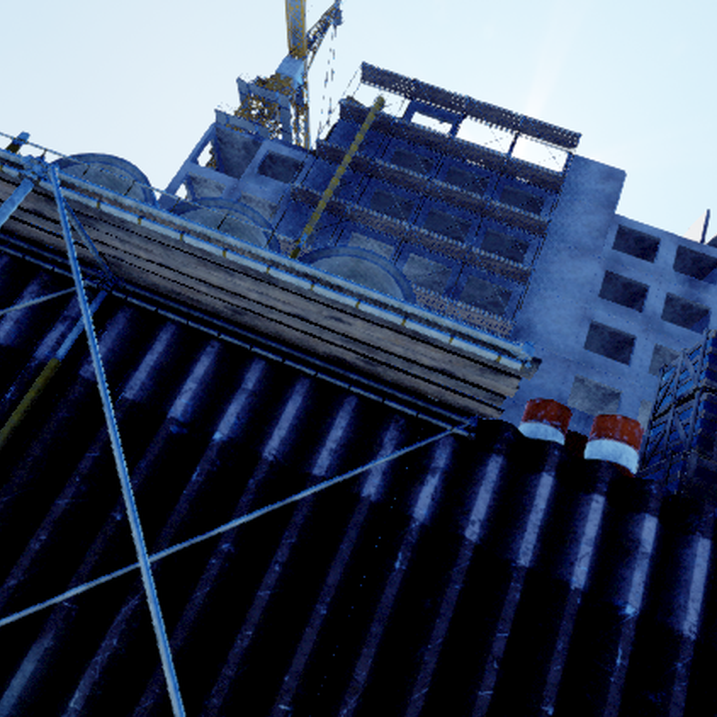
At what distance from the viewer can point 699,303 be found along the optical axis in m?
35.2

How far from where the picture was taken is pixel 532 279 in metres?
35.3

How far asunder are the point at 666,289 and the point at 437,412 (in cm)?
3603

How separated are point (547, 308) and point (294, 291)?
106 feet

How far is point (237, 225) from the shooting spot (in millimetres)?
7208

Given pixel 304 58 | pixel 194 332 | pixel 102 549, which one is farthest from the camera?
pixel 304 58

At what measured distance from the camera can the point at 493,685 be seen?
14.0 ft

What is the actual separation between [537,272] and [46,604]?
35.0 m

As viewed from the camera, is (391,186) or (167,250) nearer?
(167,250)

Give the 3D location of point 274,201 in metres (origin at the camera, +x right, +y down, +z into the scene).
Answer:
(-5.60, -10.26, 36.92)

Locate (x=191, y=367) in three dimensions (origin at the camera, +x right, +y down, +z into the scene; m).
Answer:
(-1.68, 0.11, 5.44)

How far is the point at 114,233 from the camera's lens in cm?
481

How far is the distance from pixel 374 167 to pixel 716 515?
116ft

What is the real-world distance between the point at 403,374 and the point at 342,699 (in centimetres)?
275

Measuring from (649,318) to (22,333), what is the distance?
36118 mm

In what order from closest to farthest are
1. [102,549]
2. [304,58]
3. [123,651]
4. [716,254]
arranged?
[123,651] → [102,549] → [716,254] → [304,58]

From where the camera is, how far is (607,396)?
3411cm

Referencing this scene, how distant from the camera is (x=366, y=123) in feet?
121

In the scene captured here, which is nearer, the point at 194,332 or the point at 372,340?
the point at 372,340

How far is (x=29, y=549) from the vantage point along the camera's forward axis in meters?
4.53

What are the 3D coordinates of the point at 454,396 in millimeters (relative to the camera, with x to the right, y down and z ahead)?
(851, 352, 4846)

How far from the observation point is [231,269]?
15.0 feet

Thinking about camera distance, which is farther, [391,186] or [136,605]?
[391,186]
